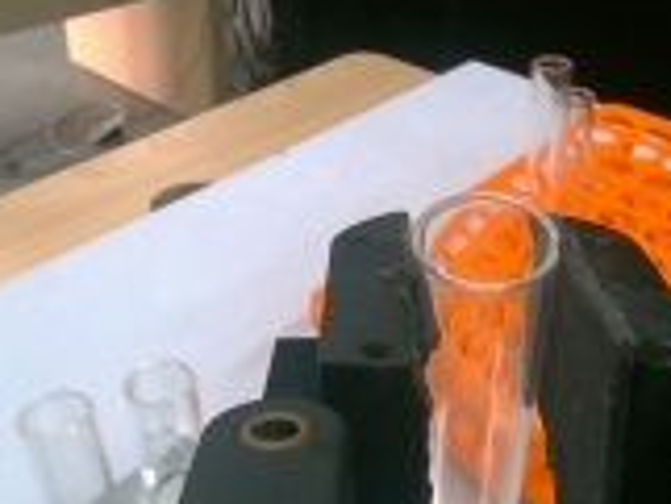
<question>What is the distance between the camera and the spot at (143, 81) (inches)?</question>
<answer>The depth is 83.9 inches.</answer>
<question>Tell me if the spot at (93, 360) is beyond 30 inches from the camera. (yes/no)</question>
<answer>no</answer>
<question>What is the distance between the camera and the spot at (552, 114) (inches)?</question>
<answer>13.0 inches.</answer>
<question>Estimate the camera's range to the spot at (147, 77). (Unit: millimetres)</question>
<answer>2126 millimetres, roughly.</answer>
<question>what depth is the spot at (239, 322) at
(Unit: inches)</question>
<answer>Close to 15.5 inches.</answer>
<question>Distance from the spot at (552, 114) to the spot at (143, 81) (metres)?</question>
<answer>roughly 1.905 metres</answer>
